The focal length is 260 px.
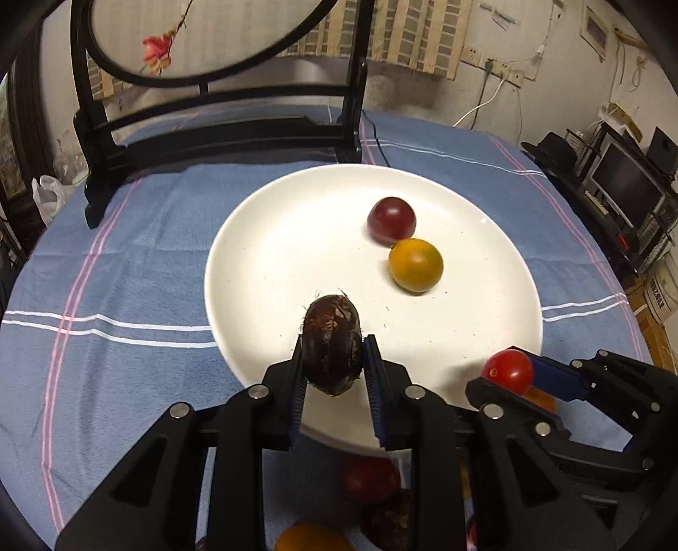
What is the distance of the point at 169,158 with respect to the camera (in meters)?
0.25

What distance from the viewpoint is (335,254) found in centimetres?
20.8

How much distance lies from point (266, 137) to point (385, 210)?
17.8 centimetres

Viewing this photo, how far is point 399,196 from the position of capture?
250mm

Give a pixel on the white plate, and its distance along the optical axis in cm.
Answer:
[262,271], 18.6 cm

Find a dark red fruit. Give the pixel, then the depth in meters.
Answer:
[390, 219], 0.195 meters

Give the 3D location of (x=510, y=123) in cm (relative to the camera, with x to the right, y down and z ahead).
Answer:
(79.7, -70.7, 82.5)

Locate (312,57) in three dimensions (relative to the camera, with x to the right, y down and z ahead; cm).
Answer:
(-7.8, -75.9, 65.2)

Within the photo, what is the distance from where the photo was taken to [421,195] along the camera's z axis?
0.25 m

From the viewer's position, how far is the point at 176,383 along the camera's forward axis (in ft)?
0.45

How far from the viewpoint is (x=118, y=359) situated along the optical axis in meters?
0.13

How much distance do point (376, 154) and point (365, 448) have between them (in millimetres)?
358

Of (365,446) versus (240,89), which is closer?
(365,446)

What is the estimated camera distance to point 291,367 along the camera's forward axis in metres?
0.09

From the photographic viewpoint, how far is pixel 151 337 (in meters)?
0.15

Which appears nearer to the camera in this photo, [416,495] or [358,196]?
[416,495]

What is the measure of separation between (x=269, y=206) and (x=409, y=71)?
3.022 ft

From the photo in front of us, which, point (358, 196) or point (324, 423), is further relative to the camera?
point (358, 196)

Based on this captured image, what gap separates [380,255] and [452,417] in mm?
161
